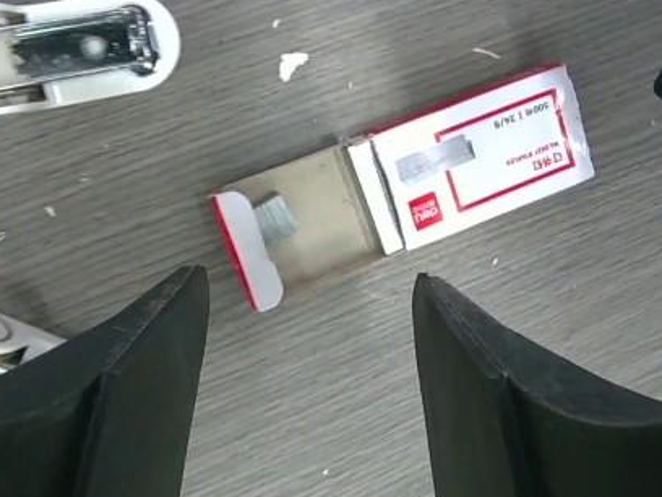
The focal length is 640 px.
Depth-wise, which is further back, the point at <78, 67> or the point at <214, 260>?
the point at <214, 260>
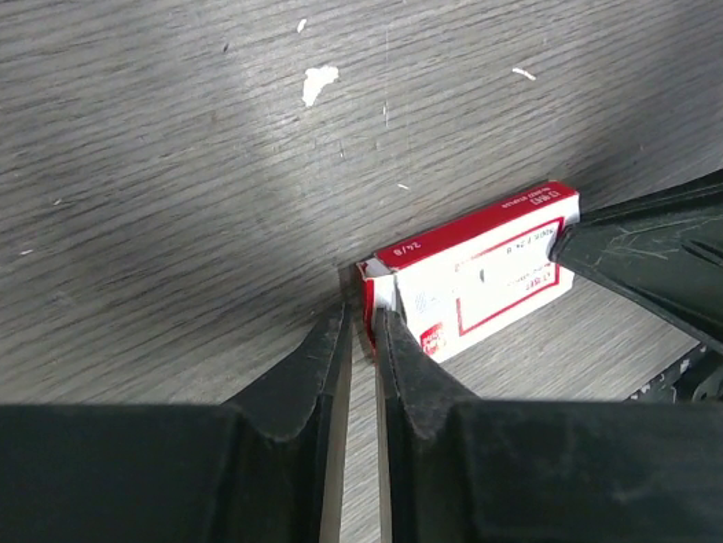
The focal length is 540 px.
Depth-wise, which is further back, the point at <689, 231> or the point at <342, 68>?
the point at <689, 231>
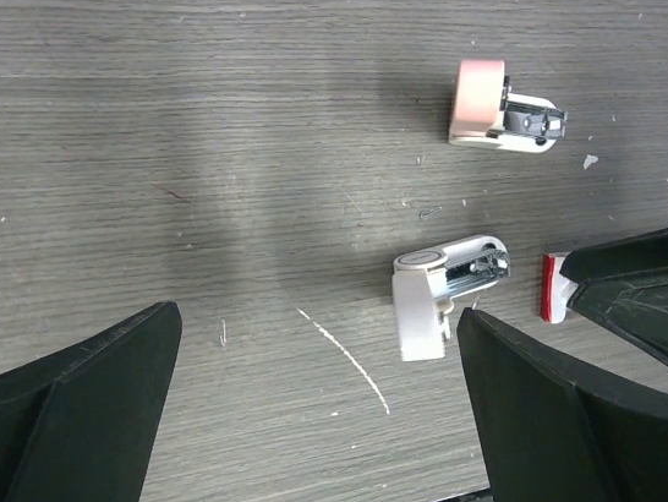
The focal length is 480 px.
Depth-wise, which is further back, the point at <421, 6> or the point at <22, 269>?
the point at <421, 6>
